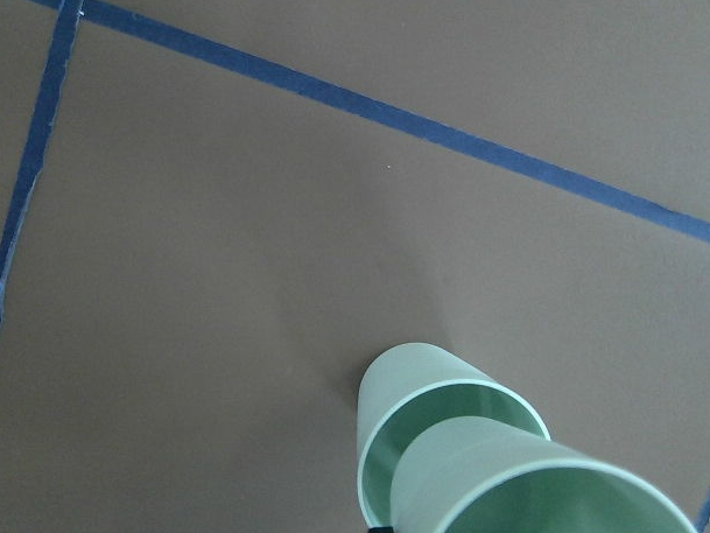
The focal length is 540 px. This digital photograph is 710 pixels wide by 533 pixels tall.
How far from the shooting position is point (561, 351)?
0.283 m

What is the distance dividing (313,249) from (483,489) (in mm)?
140

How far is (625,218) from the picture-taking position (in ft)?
0.906

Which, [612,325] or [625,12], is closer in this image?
[625,12]

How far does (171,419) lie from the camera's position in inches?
10.48

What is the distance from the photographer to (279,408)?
27.1cm

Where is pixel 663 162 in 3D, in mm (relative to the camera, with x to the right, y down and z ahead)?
(157, -53, 274)

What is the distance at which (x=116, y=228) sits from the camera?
9.85 inches

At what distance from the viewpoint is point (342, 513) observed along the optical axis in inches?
11.17

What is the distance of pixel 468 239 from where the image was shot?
0.269m

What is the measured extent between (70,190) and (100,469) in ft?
0.443

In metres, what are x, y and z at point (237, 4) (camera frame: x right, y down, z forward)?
(-0.052, -0.116, 0.242)

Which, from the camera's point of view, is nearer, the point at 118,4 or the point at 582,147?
the point at 118,4

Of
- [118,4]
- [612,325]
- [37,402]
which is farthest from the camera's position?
[612,325]

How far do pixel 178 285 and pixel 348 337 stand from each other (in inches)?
3.34

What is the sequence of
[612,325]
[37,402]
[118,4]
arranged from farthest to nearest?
[612,325], [37,402], [118,4]

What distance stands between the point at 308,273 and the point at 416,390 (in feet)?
0.282

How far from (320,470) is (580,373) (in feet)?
0.478

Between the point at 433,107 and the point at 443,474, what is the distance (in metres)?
0.166

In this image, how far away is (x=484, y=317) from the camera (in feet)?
0.905

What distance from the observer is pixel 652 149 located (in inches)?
10.71

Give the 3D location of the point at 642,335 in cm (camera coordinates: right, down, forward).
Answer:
(15.4, 3.7, 28.7)

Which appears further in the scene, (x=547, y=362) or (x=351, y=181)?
(x=547, y=362)
